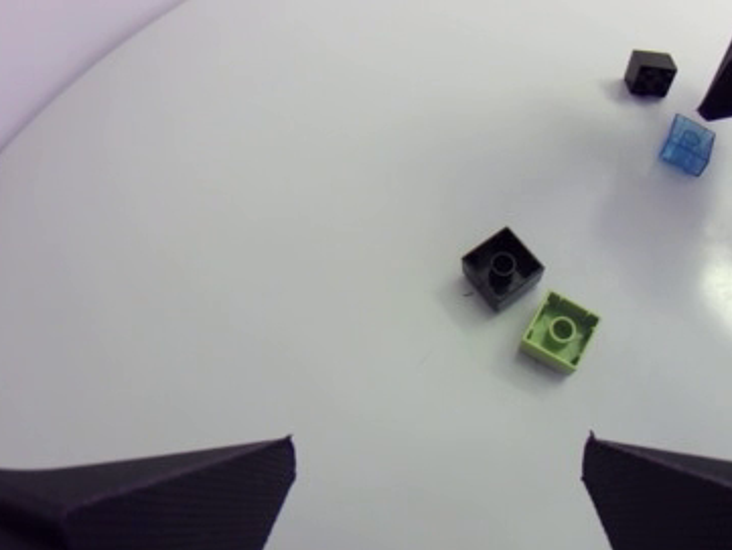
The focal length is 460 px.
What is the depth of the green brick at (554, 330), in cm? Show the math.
Actual span ≈ 3.2 cm
Edges: (534, 319), (585, 347)
Apparent span = √((585 - 534)² + (347 - 319)²) = 58 px
Distance from the camera = focal length · actual span / apparent span = 460 · 3.2 / 58 = 25.4 cm
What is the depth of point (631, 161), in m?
0.274
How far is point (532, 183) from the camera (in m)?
0.274
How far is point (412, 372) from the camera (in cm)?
24.7
